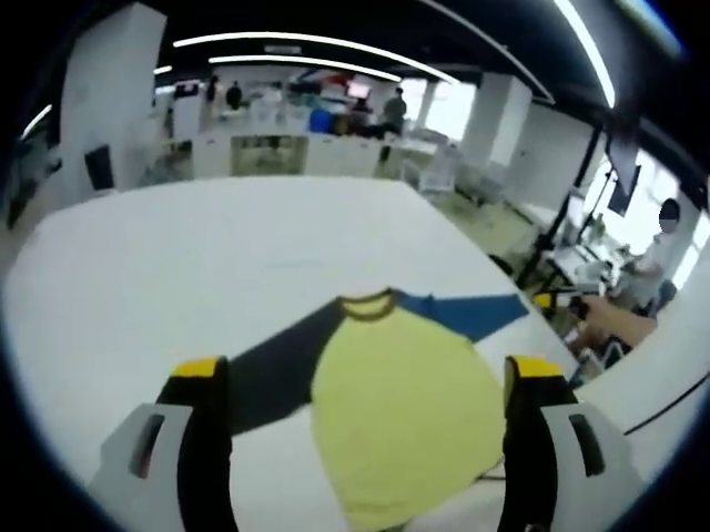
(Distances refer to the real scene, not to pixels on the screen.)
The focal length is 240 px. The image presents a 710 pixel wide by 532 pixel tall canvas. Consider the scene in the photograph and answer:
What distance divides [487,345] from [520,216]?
4907 mm

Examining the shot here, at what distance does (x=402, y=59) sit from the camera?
12.935 ft

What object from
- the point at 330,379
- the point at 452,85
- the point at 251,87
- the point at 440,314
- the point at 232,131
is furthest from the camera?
the point at 452,85

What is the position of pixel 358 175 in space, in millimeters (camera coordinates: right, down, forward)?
(-68, -916, 2466)

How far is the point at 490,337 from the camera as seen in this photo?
1.574 feet

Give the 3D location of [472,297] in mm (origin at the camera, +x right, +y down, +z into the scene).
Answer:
(286, 102, 580)

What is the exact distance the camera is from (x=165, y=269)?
41.6 centimetres

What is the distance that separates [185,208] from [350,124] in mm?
2067

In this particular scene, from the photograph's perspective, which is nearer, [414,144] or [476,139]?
[414,144]

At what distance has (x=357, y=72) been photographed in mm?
5200

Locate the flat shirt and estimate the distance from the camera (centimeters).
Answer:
[399, 399], 33.5 centimeters

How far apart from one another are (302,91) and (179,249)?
621.4 centimetres

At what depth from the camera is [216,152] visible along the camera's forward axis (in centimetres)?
173.4

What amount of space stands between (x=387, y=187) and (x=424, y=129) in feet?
12.279

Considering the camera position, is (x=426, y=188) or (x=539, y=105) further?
(x=539, y=105)

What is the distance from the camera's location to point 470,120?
11.883ft

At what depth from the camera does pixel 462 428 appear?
0.299 metres

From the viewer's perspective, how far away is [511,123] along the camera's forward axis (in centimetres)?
310.8
